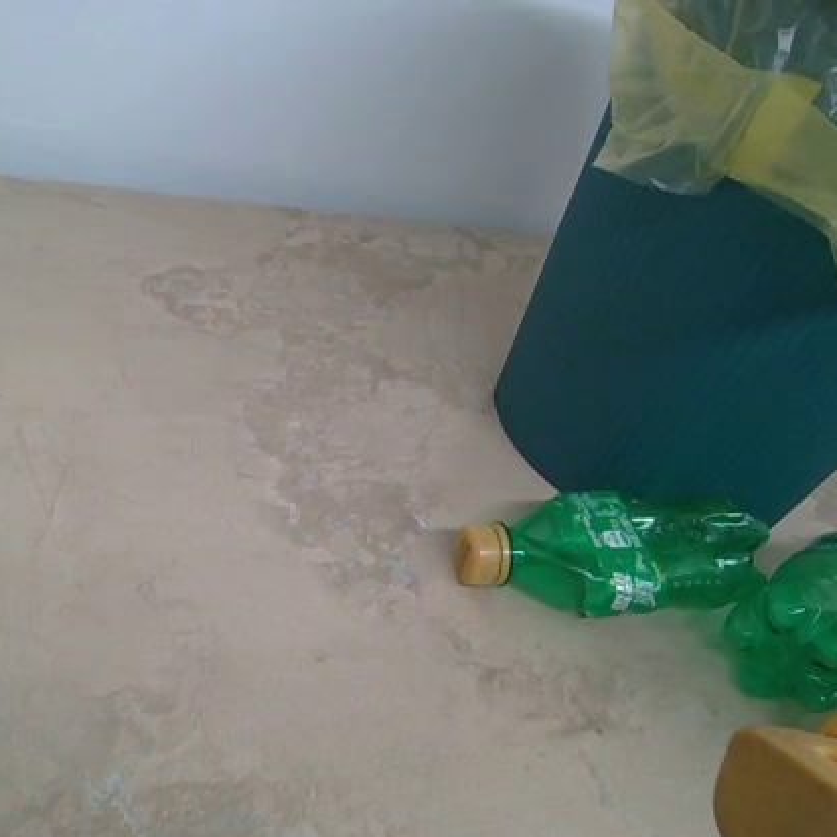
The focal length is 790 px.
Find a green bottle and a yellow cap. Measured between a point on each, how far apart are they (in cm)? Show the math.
Green bottle: pixel (598, 556), depth ≈ 38.3 cm
Yellow cap: pixel (483, 552), depth ≈ 38.0 cm
Gap in the image plane ≈ 5.7 cm
Depth gap = 38.3 - 38.0 = 0.3 cm
Distance = √(gap in the image plane² + depth gap²) = √(5.7² + 0.3²) = 5.7 cm
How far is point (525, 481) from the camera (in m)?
0.473
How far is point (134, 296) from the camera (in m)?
0.509
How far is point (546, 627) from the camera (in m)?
0.388
